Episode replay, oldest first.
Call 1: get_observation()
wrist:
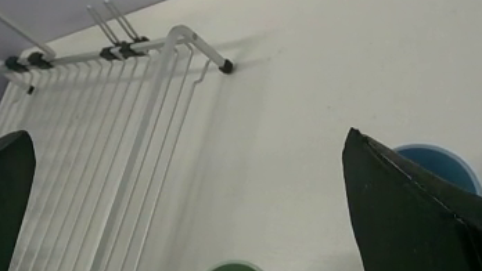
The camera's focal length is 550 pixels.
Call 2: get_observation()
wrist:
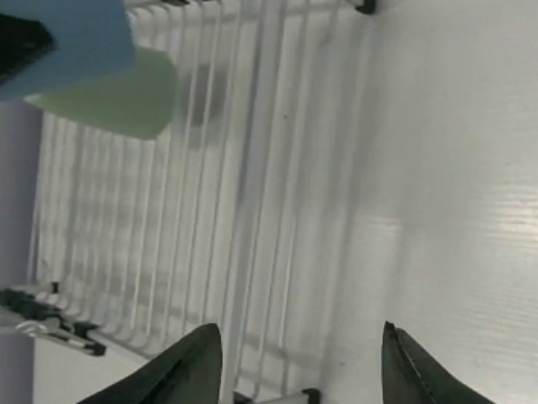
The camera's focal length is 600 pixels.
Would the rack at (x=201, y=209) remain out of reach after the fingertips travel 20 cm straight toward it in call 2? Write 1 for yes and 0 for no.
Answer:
1
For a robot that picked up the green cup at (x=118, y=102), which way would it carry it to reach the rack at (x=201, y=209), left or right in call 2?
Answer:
right
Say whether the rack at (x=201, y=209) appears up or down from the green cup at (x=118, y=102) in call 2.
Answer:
down
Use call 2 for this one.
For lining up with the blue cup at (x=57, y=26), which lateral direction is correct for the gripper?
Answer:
left
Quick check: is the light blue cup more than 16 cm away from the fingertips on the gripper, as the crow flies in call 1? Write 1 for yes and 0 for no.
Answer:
1
